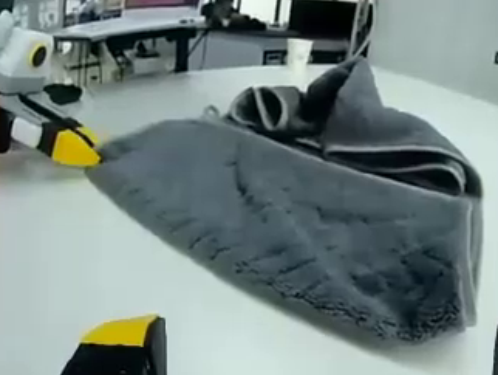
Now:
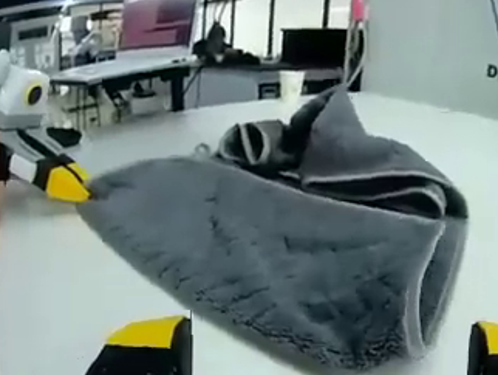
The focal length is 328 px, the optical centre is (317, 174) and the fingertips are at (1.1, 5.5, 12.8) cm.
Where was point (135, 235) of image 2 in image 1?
[156, 200]
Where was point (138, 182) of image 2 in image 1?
[150, 144]
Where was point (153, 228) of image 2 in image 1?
[174, 193]
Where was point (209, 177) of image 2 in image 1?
[228, 141]
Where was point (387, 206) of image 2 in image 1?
[407, 181]
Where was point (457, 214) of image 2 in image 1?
[473, 193]
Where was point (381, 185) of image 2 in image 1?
[403, 158]
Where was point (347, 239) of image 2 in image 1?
[375, 211]
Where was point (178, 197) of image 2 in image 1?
[196, 161]
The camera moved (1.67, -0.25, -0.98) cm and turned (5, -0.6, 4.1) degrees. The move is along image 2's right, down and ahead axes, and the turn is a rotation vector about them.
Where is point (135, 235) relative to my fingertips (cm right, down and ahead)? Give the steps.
Match in image 1: (156, 200)
Lens distortion: too large to triangulate
Depth ≈ 23.5 cm
Right of the camera ≈ -14.9 cm
Down from the camera ≈ 5.0 cm
Offset = (right, down, depth) − fingertips = (-14.9, 5.0, 23.5) − (1.1, 5.5, 12.8) = (-16.0, -0.5, 10.7) cm
Is that point where the fingertips would close? no
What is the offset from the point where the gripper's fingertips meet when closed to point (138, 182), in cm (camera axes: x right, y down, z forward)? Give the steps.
Match in image 1: (150, 144)
Lens distortion: too large to triangulate
Depth ≈ 30.3 cm
Right of the camera ≈ -18.6 cm
Down from the camera ≈ 0.8 cm
Offset = (right, down, depth) − fingertips = (-18.6, 0.8, 30.3) − (1.1, 5.5, 12.8) = (-19.7, -4.7, 17.5) cm
Is that point where the fingertips would close? no
